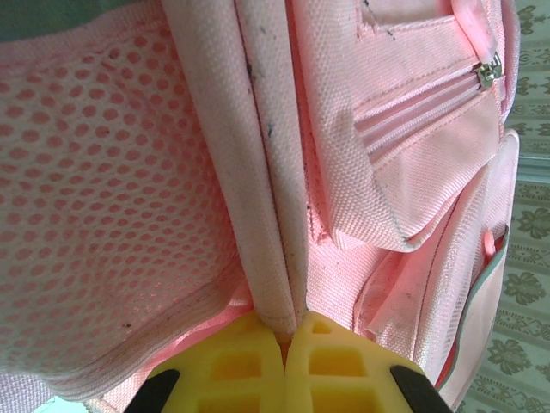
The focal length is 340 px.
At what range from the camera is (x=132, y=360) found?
0.076 m

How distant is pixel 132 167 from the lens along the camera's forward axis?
6.6cm

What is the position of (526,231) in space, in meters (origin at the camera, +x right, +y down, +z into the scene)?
(0.528, 0.053, 0.704)

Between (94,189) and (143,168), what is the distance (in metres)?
0.010

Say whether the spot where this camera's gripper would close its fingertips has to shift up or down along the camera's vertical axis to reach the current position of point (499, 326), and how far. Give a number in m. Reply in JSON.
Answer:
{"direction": "down", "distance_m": 0.210}

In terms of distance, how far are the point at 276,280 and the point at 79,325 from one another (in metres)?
0.042

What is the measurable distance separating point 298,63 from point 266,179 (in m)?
0.030

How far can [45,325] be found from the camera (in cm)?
6.5

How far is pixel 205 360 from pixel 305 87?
64 millimetres

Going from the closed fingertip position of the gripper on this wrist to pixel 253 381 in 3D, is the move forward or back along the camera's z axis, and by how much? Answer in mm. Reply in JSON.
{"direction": "back", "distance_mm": 34}

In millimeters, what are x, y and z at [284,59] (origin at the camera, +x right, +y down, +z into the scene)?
(1, -28, 63)

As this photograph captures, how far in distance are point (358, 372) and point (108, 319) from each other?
0.178ft

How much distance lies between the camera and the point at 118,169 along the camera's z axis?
0.065 metres

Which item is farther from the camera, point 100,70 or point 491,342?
point 491,342

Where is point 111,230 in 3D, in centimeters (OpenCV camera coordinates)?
(-3.5, 0.5, 7.0)

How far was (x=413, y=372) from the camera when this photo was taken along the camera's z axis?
0.062 m

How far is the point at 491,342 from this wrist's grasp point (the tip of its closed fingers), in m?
0.769

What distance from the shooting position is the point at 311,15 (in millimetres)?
73

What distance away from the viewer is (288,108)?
6.6cm

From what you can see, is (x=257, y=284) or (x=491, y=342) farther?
(x=491, y=342)

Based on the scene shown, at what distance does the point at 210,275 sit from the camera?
8.3 cm

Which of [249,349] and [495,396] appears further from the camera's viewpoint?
[495,396]

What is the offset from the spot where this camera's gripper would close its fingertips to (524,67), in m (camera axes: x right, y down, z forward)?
(0.349, -0.232, 0.377)

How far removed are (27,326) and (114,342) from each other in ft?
0.058

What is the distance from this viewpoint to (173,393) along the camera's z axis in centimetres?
5.6
